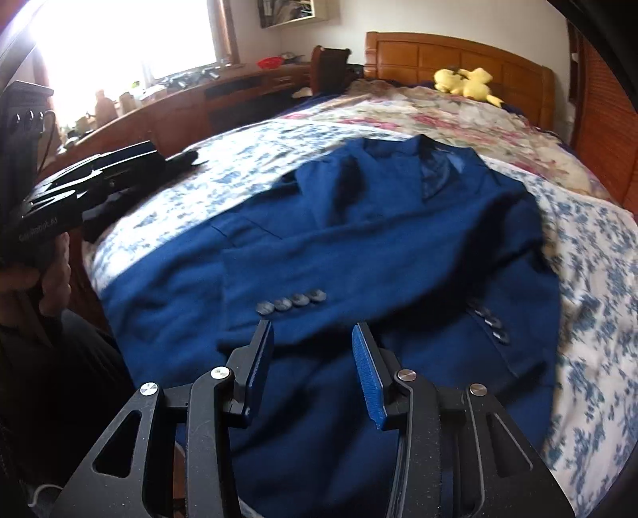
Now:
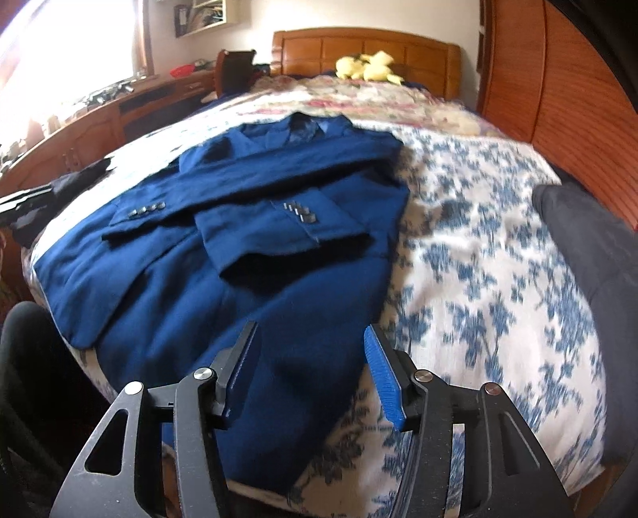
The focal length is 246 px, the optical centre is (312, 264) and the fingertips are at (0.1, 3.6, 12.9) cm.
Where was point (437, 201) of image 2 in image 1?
[575, 295]
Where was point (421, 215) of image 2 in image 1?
[564, 315]
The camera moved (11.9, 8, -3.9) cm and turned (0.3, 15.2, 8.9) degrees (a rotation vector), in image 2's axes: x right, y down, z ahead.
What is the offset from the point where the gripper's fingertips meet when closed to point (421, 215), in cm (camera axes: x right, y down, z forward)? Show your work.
In image 1: (564, 315)
Lens distortion: too large to triangulate
Depth by eye ~ 28.4 cm
Right of the camera ~ 13.8 cm
Down from the camera ~ -6.1 cm
From the fingertips = (right, down, depth) - fingertips = (13.8, -6.1, 28.4) - (0.1, 3.6, 12.9) = (13.7, -9.7, 15.5) cm
Would the fingertips close on that exact spot? no
